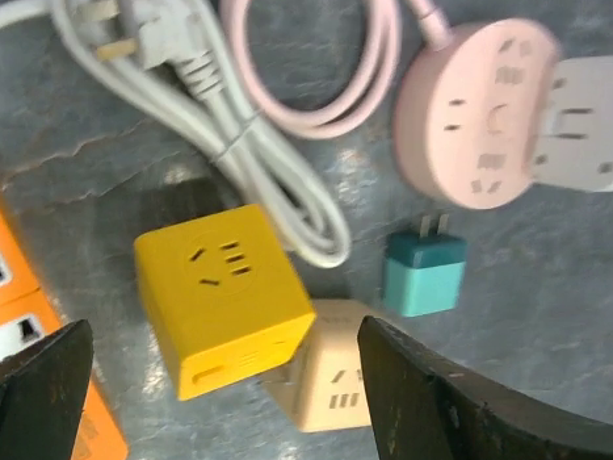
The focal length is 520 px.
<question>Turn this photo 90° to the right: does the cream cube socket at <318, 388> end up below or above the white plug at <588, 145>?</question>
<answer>above</answer>
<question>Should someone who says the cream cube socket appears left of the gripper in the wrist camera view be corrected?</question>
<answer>yes</answer>
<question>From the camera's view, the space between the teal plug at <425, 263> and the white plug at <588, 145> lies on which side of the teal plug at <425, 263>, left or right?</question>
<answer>right</answer>
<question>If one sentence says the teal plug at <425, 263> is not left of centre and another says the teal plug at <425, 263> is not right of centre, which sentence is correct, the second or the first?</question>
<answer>the first</answer>
